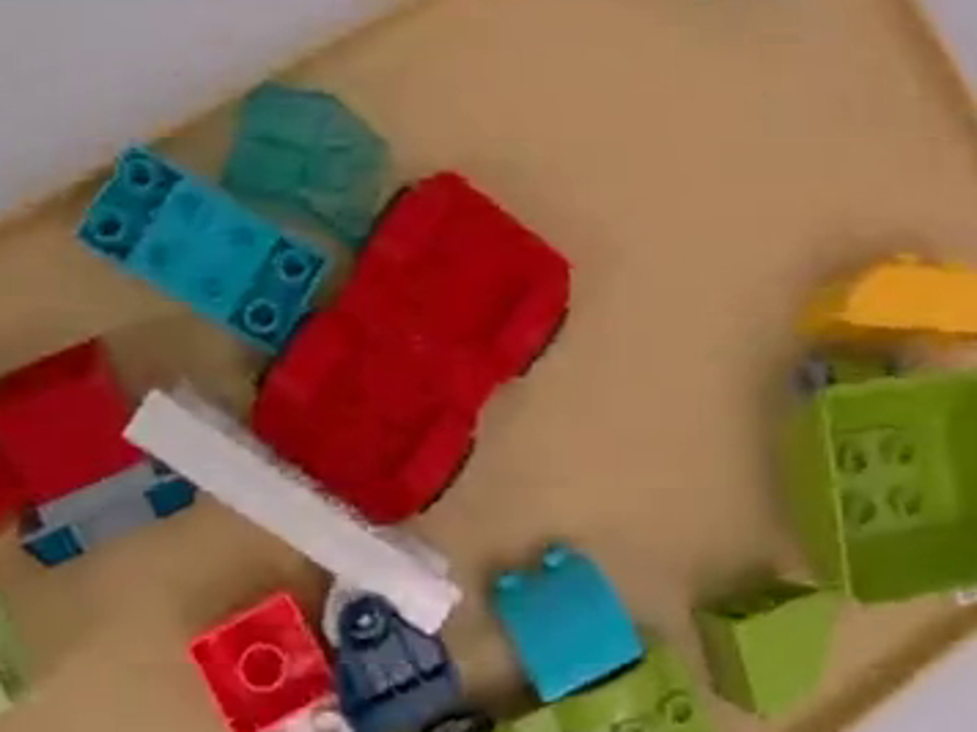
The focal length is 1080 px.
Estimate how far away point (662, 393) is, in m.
0.347
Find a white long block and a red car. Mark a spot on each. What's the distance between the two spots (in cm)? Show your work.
White long block: at (286, 503), depth ≈ 28.4 cm
Red car: at (410, 344), depth ≈ 30.6 cm
Gap across the image ≈ 5.4 cm
Depth gap = 30.6 − 28.4 = 2.2 cm
Straight-line distance = √(gap across the image² + depth gap²) = √(5.4² + 2.2²) = 5.8 cm
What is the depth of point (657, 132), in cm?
35.2
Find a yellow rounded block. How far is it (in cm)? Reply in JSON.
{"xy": [917, 302], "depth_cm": 33.3}
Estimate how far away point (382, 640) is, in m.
0.293
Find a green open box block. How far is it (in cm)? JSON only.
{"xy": [917, 483], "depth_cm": 33.3}
